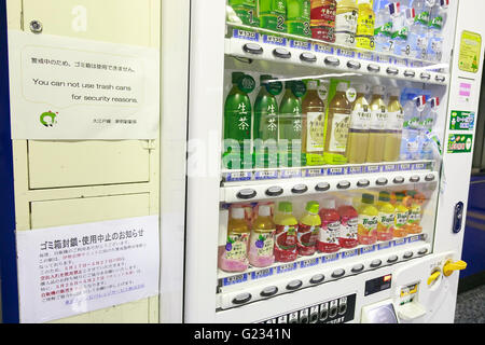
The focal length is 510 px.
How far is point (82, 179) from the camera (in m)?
1.13
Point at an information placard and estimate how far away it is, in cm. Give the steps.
Position in the image: (82, 88)
Opposite edges: (10, 79), (158, 98)
Span in the image = sqrt((158 - 10)^2 + (98 - 79)^2) = 149 px
True span ≈ 32.8 cm
Depth = focal length * true span / span in the image = 510 * 32.8 / 149 = 112.3 cm
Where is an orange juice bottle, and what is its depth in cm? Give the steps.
Position in the image: (401, 216)
Opposite edges: (400, 236), (401, 192)
Span in the image = sqrt((401 - 400)^2 + (236 - 192)^2) = 44 px
True span ≈ 12.9 cm
Depth = focal length * true span / span in the image = 510 * 12.9 / 44 = 149.5 cm
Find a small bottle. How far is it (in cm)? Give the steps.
Position in the image: (262, 238)
Opposite edges: (260, 266), (265, 205)
Span in the image = sqrt((265 - 260)^2 + (266 - 205)^2) = 61 px
True span ≈ 14.5 cm
Depth = focal length * true span / span in the image = 510 * 14.5 / 61 = 121.2 cm
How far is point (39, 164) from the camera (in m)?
1.08
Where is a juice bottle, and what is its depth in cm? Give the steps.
Position in the image: (238, 122)
Opposite edges: (236, 168), (240, 72)
Span in the image = sqrt((240 - 236)^2 + (168 - 72)^2) = 96 px
True span ≈ 22.1 cm
Depth = focal length * true span / span in the image = 510 * 22.1 / 96 = 117.4 cm
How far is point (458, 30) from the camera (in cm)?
139.9
